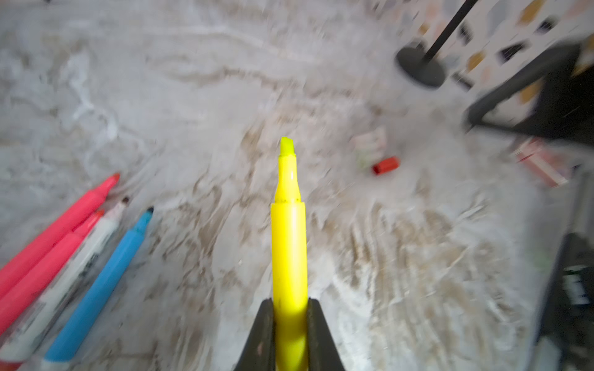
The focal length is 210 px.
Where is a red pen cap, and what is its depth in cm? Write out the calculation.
Position in the image: (385, 165)
Edges: (373, 171), (399, 160)
Apparent size = √((399 − 373)² + (171 − 160)²) = 28 px
Real size ≈ 4.2 cm
Distance from the camera = focal length × real size ÷ apparent size = 210 × 4.2 ÷ 28 = 31.5 cm
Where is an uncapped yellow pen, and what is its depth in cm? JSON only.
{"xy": [288, 240], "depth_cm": 8.4}
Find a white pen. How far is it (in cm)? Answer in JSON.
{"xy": [74, 267], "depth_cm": 16.4}
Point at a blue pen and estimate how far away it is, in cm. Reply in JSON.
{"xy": [105, 273], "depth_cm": 16.8}
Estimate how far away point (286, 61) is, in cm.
36.0
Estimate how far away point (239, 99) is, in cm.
29.8
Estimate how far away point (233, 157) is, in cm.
25.5
